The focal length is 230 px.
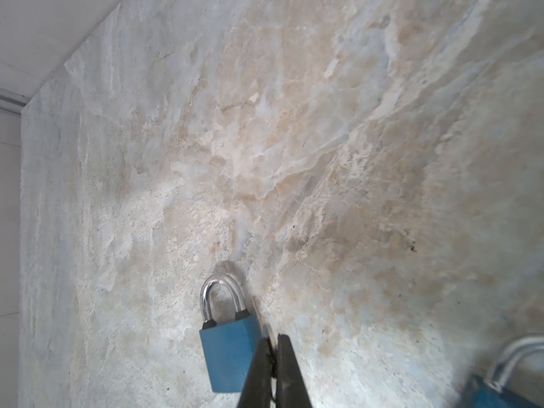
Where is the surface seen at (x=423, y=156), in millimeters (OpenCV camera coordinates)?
(73, -21, 114)

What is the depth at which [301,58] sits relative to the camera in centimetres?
15.2

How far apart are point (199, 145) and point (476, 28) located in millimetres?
174

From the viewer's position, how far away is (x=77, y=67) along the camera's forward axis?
32.0cm

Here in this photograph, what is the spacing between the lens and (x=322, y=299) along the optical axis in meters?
0.13

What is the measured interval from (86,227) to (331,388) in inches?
12.39

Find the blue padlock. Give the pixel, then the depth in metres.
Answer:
[228, 349], 0.140 metres

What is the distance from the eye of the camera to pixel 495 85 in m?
0.10

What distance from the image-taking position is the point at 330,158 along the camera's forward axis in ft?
0.45

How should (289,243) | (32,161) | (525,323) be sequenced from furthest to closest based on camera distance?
1. (32,161)
2. (289,243)
3. (525,323)

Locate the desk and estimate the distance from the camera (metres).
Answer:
(341, 177), 0.132 metres

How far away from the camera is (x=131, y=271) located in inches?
8.89

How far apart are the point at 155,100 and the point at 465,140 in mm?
243

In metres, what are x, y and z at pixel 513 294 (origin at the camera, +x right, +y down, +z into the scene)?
(0.099, 0.035, 0.093)

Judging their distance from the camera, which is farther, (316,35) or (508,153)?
(316,35)

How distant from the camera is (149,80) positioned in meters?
0.23

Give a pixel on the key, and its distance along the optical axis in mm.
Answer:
[257,311], 151 mm

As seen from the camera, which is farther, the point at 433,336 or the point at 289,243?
the point at 289,243

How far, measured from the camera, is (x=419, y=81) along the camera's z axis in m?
0.12

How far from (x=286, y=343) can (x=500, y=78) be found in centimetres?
13.7
